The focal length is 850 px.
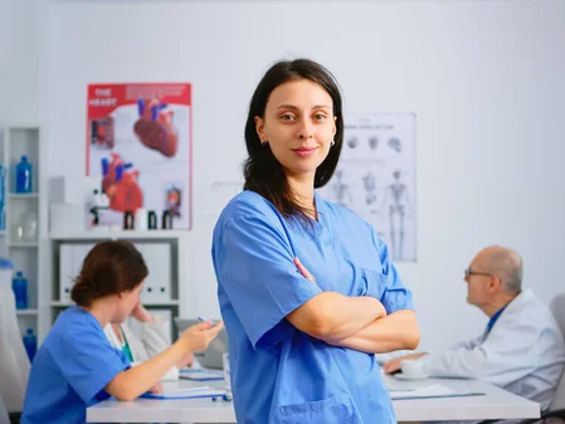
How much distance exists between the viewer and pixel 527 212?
5.39 meters

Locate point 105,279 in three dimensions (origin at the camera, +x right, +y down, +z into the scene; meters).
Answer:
(-0.58, 0.22, 2.77)

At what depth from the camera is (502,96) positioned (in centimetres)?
545

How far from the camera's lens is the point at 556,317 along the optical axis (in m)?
3.53

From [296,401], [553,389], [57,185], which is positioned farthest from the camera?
[57,185]

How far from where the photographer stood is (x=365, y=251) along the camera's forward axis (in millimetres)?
1721

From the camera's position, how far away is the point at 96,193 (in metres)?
5.39

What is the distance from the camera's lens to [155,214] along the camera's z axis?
5369 millimetres

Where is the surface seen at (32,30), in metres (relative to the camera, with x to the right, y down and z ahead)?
(-1.58, -1.14, 5.38)

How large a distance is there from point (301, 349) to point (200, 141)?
406 cm

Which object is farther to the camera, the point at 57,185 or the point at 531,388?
the point at 57,185

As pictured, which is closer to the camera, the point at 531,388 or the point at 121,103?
the point at 531,388

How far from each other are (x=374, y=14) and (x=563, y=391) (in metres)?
3.08

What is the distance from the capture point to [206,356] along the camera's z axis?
11.7 ft

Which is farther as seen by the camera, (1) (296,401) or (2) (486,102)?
(2) (486,102)

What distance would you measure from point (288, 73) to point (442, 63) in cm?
403

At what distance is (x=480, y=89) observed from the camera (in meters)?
5.46

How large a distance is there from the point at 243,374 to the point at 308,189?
15.3 inches

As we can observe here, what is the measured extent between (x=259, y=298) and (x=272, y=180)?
0.26 m

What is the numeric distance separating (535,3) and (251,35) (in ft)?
6.07

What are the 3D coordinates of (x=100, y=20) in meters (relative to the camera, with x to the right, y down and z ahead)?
(-1.20, -1.26, 5.60)

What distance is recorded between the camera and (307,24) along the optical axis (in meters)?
5.53

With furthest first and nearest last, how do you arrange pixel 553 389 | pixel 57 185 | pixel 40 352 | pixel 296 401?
1. pixel 57 185
2. pixel 553 389
3. pixel 40 352
4. pixel 296 401
